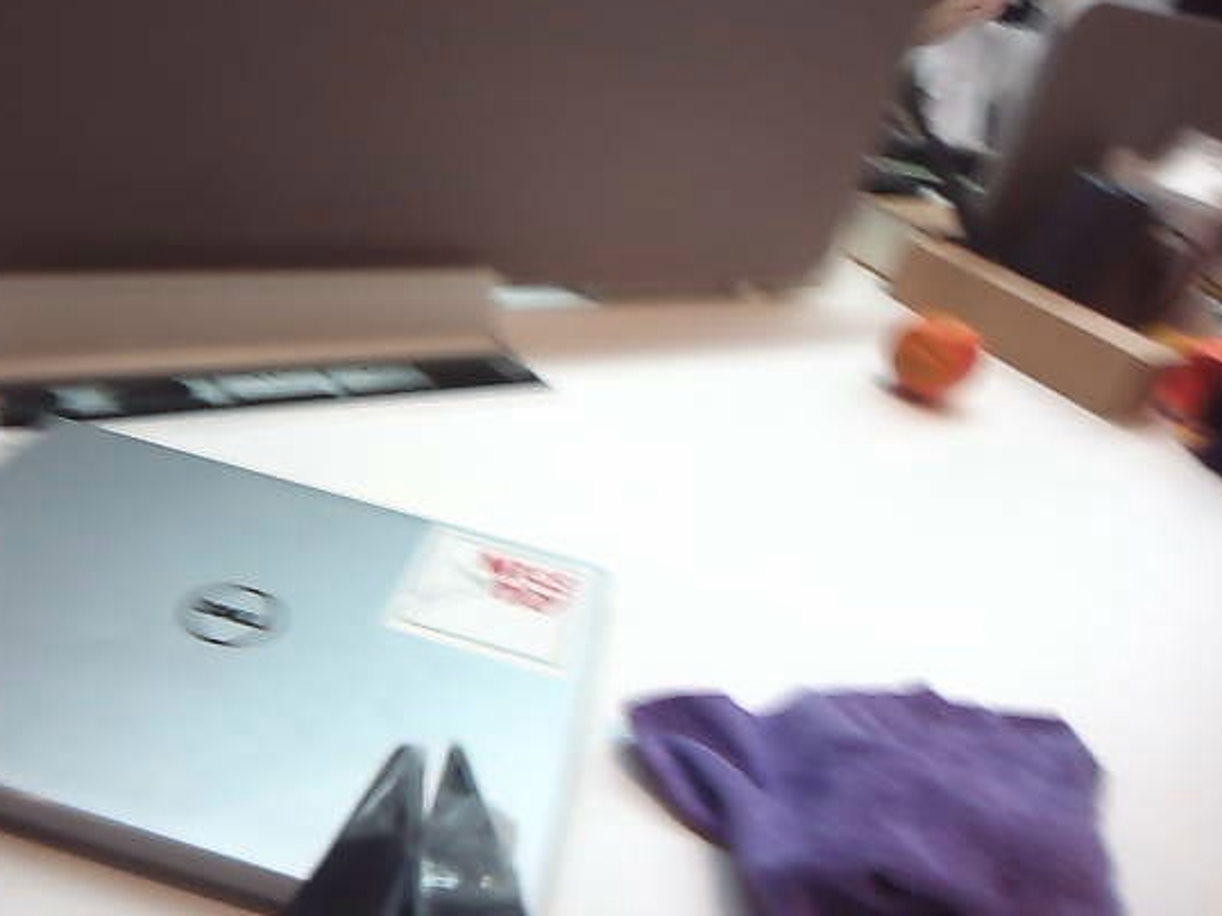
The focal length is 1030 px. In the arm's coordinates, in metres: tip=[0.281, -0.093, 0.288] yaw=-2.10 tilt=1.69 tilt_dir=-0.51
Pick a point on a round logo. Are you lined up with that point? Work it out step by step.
Round logo: at (232, 615)
Going straight down, the gripper lands: below the image
Error right in the image ≈ -0.098 m
Error up in the image ≈ 0.316 m
Image right, in the arm's axes = (cos(yaw), sin(yaw)) = (cos(-2.10), sin(-2.10)) = (-0.505, -0.863)
Image up, in the arm's axes = (-sin(yaw), cos(yaw)) = (0.863, -0.505)
Move = error right · image right + error up · image up = -0.098 · (-0.505, -0.863) + 0.316 · (0.863, -0.505) = (0.322, -0.075) m
Goal = tip + move = (0.281, -0.093) + (0.322, -0.075) = (0.603, -0.168) m
Distance to move = √(0.322² + (-0.075)²) = 0.331 m
Lined up (within 0.02 m)? 0.331 ≥ 0.02, so no
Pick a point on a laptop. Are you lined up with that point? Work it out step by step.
Laptop: at (141, 654)
Going straight down, the gripper lands: below the image
Error right in the image ≈ -0.127 m
Error up in the image ≈ 0.282 m
Image right, in the arm's axes = (cos(yaw), sin(yaw)) = (cos(-2.10), sin(-2.10)) = (-0.505, -0.863)
Image up, in the arm's axes = (-sin(yaw), cos(yaw)) = (0.863, -0.505)
Move = error right · image right + error up · image up = -0.127 · (-0.505, -0.863) + 0.282 · (0.863, -0.505) = (0.308, -0.033) m
Goal = tip + move = (0.281, -0.093) + (0.308, -0.033) = (0.589, -0.126) m
Distance to move = √(0.308² + (-0.033)²) = 0.310 m
Lined up (within 0.02 m)? 0.310 ≥ 0.02, so no
